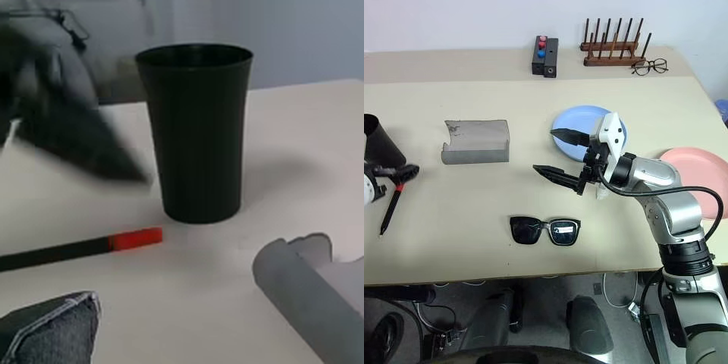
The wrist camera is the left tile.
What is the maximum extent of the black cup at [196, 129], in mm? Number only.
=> 130
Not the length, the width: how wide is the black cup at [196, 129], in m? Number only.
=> 0.065
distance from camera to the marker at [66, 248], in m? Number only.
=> 0.421
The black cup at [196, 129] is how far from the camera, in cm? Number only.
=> 41.7
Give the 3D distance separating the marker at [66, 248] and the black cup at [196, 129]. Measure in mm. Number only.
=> 118
